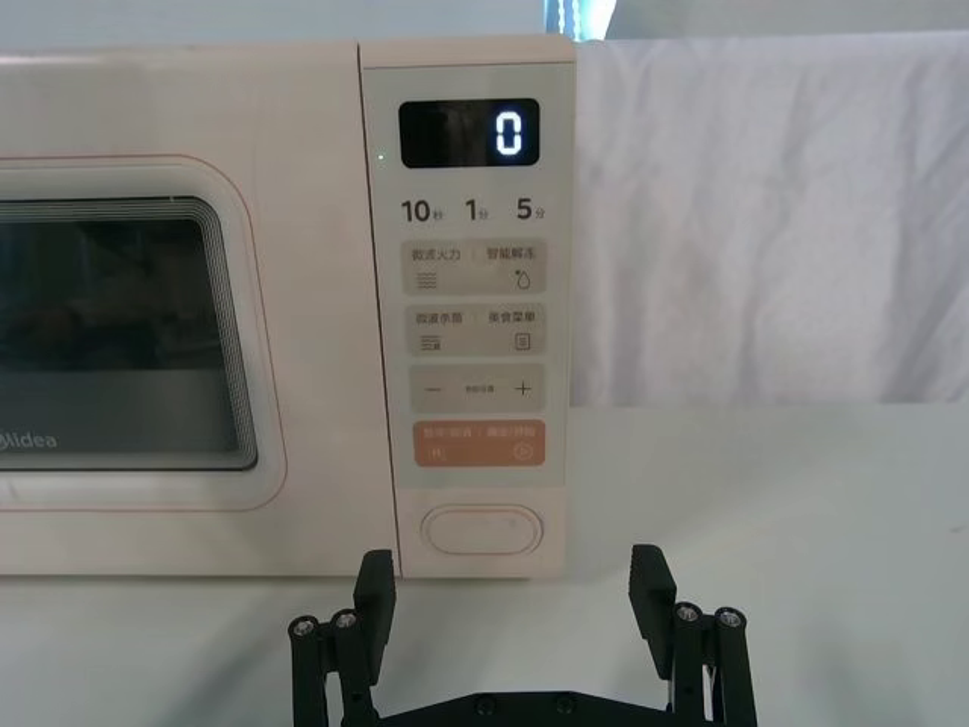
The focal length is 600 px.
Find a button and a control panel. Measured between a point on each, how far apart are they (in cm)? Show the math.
Button: pixel (485, 533), depth ≈ 28.5 cm
Control panel: pixel (468, 302), depth ≈ 24.4 cm
Difference in the image plane ≈ 10.6 cm
Depth difference = 28.5 − 24.4 = 4.1 cm
Distance = √(difference in the image plane² + depth difference²) = √(10.6² + 4.1²) = 11.4 cm
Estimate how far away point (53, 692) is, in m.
0.25
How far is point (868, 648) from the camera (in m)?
0.27
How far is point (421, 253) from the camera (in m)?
0.24
